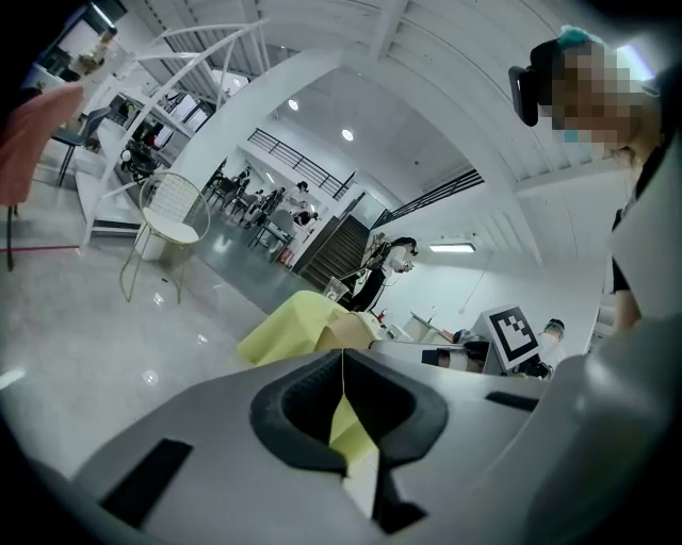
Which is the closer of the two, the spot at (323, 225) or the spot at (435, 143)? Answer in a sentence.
The spot at (323, 225) is closer.
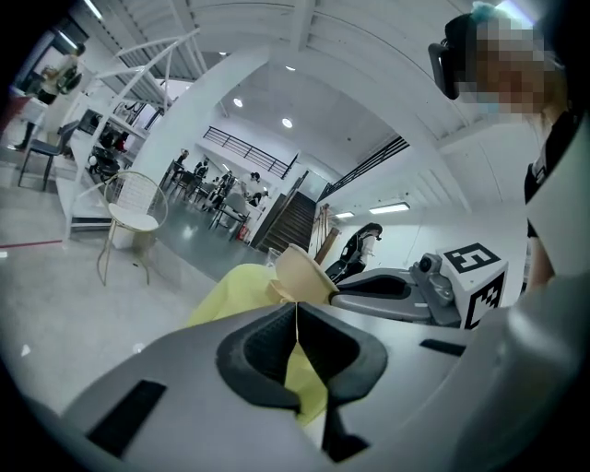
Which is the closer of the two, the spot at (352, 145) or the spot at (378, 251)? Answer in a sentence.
The spot at (378, 251) is closer.
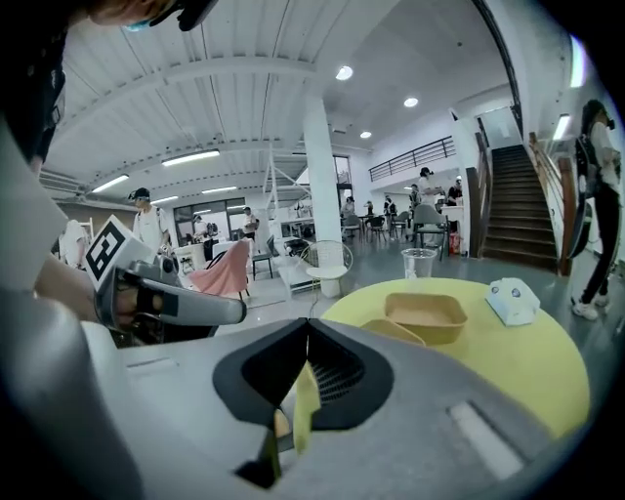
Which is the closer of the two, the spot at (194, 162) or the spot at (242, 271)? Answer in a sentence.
The spot at (242, 271) is closer.
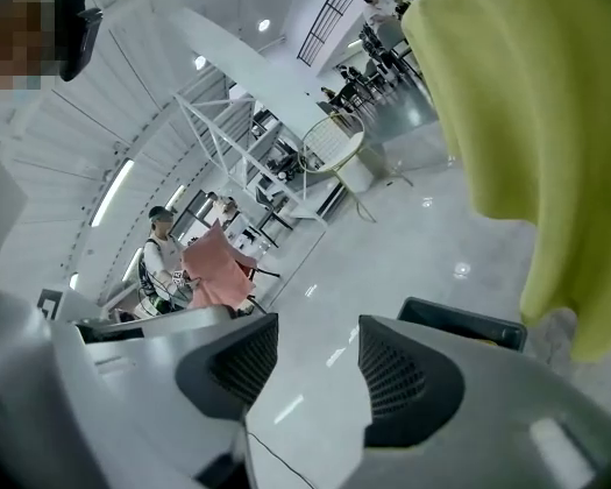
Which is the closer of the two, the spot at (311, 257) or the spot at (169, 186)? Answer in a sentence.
The spot at (311, 257) is closer.
